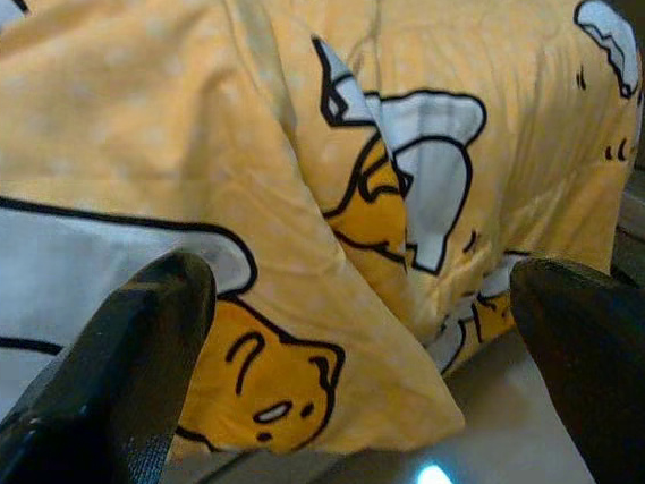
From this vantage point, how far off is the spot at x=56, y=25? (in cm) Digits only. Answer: 28
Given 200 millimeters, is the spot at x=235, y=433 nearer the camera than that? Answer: no
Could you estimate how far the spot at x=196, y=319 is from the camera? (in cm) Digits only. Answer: 10
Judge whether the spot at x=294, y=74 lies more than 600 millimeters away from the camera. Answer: no
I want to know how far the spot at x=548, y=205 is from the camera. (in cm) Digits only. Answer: 53
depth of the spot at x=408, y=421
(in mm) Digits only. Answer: 360
